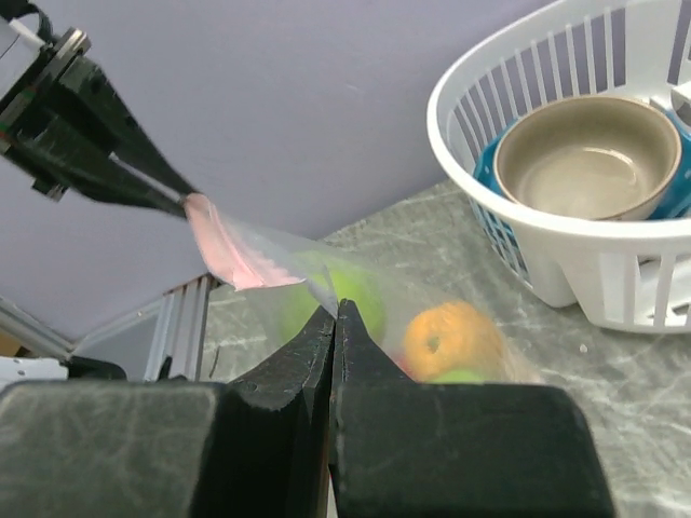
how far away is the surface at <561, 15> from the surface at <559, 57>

Around 5.0cm

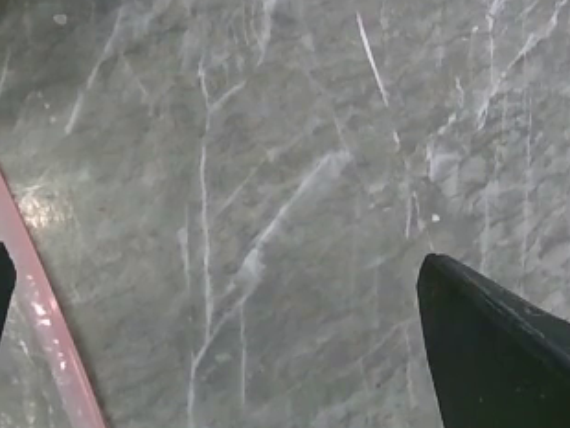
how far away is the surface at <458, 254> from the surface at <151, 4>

Around 24.4cm

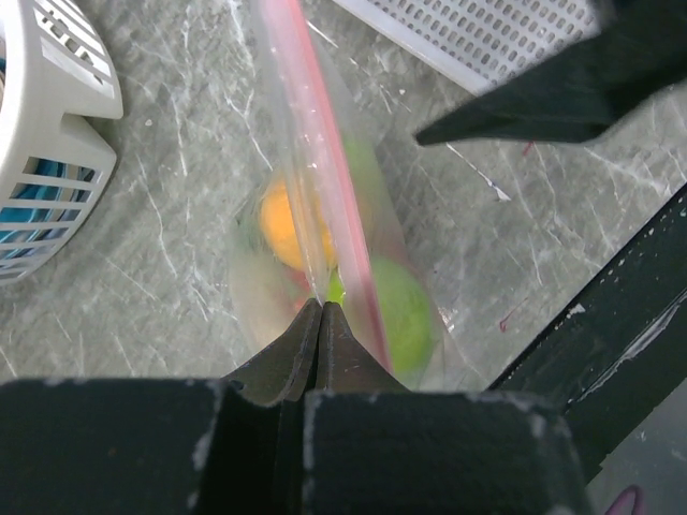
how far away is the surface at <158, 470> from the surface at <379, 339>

Around 12.7cm

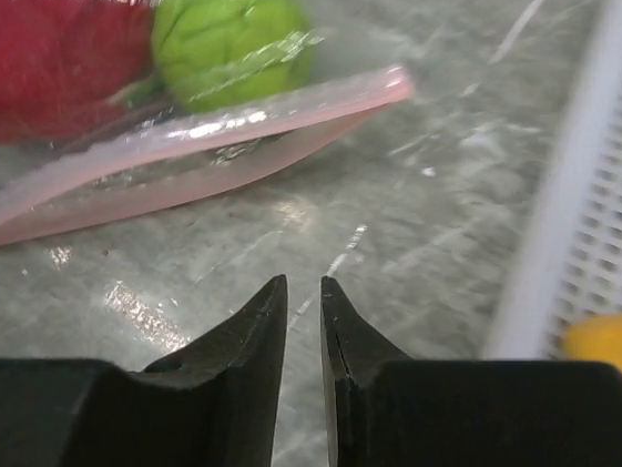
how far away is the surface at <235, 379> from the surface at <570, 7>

Around 29.7cm

